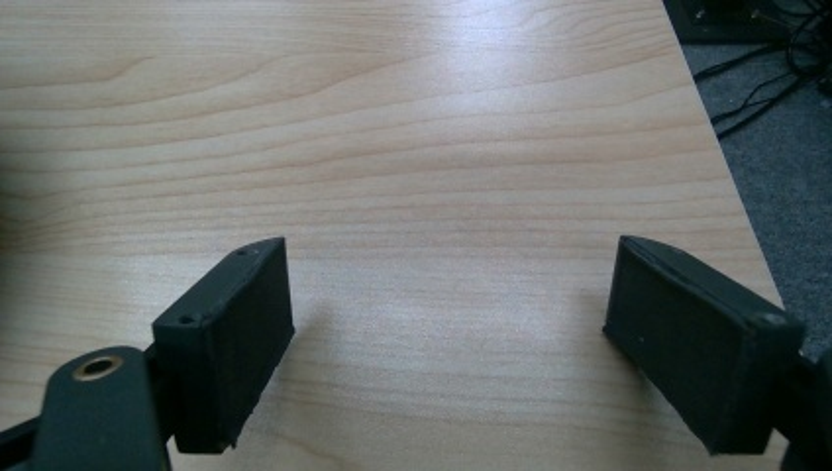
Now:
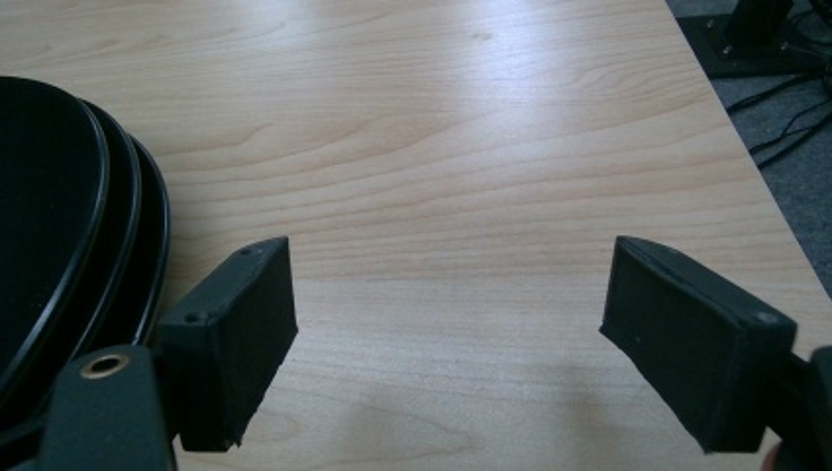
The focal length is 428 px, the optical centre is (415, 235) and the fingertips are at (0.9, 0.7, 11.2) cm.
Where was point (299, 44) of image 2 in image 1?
out of view
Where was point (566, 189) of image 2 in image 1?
[496, 153]
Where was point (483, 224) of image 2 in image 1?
[393, 192]
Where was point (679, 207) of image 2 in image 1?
[625, 180]
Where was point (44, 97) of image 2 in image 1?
out of view
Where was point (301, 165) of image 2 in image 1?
[182, 110]
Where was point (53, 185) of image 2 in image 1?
out of view
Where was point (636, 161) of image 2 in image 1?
[582, 123]
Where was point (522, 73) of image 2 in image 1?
[462, 10]
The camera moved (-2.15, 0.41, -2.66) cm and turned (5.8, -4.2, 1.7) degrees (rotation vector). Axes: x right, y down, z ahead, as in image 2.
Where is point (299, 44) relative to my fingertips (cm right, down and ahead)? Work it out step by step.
Match in image 1: out of view, so can't triangulate
Depth: about 24.3 cm
Right of the camera = (x - centre x) * depth / focal length = (299 - 415) * 24.3 / 428 = -6.6 cm
Down from the camera = (y - centre y) * depth / focal length = (44 - 235) * 24.3 / 428 = -10.8 cm
Offset = (right, down, depth) - fingertips = (-6.6, -10.8, 24.3) - (0.9, 0.7, 11.2) = (-7.5, -11.5, 13.1) cm
Would closing now pinch that exact spot? no
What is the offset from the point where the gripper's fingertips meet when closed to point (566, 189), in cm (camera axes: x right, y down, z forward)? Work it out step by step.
Match in image 1: (496, 153)
Lens distortion: small
Without the rotation = (496, 153) rotated by (-5.8, 4.2, -1.7) degrees = (526, 193)
Parallax in x = 526 - 566 = -40 px
Pixels from centre = 526 - 415 = 111 px
Depth = (focal length * move right - pixels from centre * move ahead) / parallax = (428 * (-2.15) - 111 * (-2.66)) / (-40) = (-920.2 - (-295.26)) / (-40) = -624.94 / (-40) = 15.6 cm
Right of the camera = (x - centre x) * depth / focal length = (566 - 415) * 15.6 / 428 = 5.5 cm
Down from the camera = (y - centre y) * depth / focal length = (189 - 235) * 15.6 / 428 = -1.7 cm
Offset = (right, down, depth) - fingertips = (5.5, -1.7, 15.6) - (0.9, 0.7, 11.2) = (4.6, -2.4, 4.4) cm
Would closing now pinch that exact spot? no
